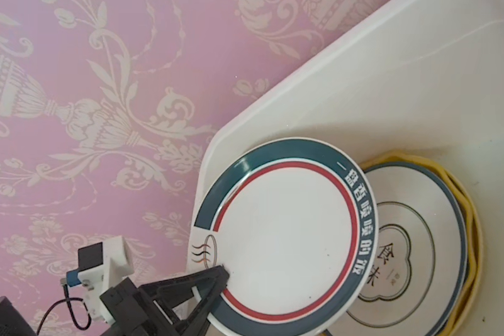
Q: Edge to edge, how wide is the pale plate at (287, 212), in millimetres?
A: About 145 mm, judging by the image.
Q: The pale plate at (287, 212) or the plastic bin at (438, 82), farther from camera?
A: The more distant is the pale plate.
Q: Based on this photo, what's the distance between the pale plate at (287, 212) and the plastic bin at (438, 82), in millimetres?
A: 156 mm
